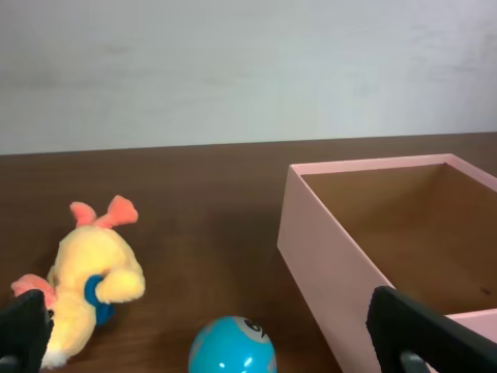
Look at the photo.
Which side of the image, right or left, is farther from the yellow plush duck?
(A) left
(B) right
B
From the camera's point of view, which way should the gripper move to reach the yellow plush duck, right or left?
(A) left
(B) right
A
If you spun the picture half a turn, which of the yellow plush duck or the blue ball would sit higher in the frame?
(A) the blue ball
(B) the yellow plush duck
A
